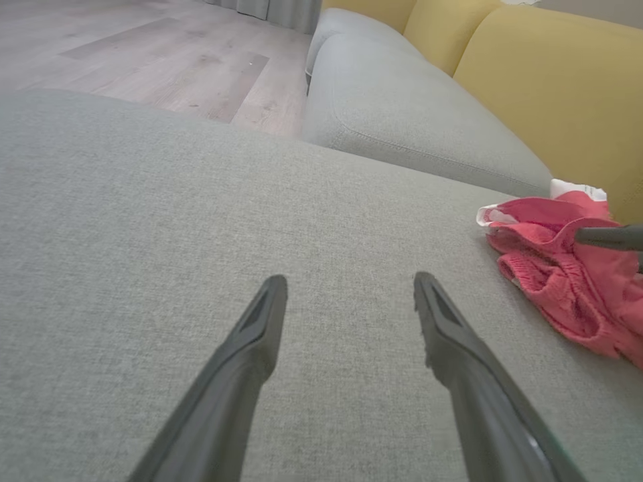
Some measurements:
[INFO] d(point (x=38, y=393), the wooden floor @ (x=88, y=47)): 1.89 meters.
[INFO] less depth (point (x=495, y=381) vs the wooden floor @ (x=88, y=47)): Point (x=495, y=381).
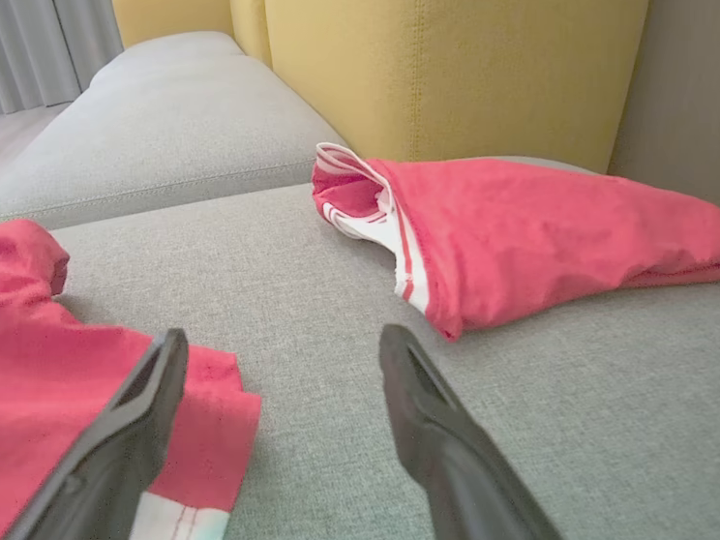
[INFO] d(the yellow backrest @ (x=461, y=22), the grey cushion @ (x=526, y=381)): 0.46 meters.
[INFO] less depth (the grey cushion @ (x=526, y=381) vs point (x=372, y=483)): Point (x=372, y=483).
